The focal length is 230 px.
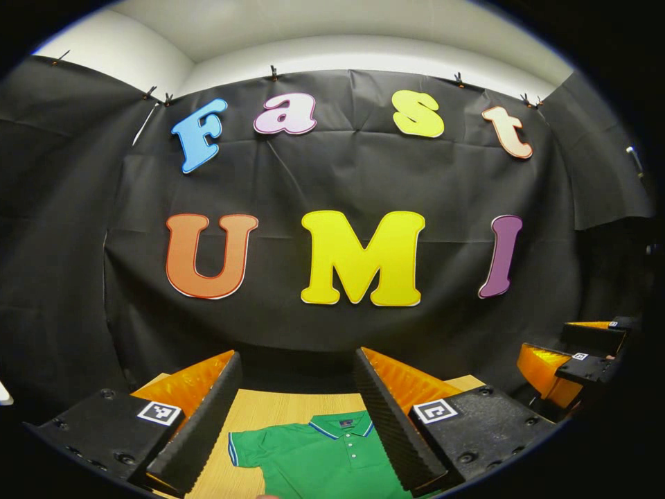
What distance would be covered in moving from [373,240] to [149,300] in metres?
0.718

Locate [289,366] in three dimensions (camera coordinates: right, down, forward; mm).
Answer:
(-115, 389, 552)

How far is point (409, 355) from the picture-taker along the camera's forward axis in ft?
1.866

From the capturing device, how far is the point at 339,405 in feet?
1.418

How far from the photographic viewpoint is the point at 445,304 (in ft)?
1.837

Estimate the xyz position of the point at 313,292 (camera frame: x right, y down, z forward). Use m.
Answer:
(-0.048, 0.127, 0.566)

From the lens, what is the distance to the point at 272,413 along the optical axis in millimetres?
369

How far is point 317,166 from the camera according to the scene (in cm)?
59.7

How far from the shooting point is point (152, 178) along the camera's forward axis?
0.530 metres

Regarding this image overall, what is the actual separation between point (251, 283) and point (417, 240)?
47.2 cm

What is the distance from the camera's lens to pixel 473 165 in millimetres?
563

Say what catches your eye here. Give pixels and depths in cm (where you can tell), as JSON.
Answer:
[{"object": "black cloth wall", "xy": [343, 180], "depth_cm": 59.0}, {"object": "wooden table", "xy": [273, 409], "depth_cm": 38.7}, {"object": "green polo shirt", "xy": [315, 457]}]

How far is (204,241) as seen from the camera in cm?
55.5

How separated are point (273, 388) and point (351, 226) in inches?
23.87

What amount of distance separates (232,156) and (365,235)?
492 millimetres
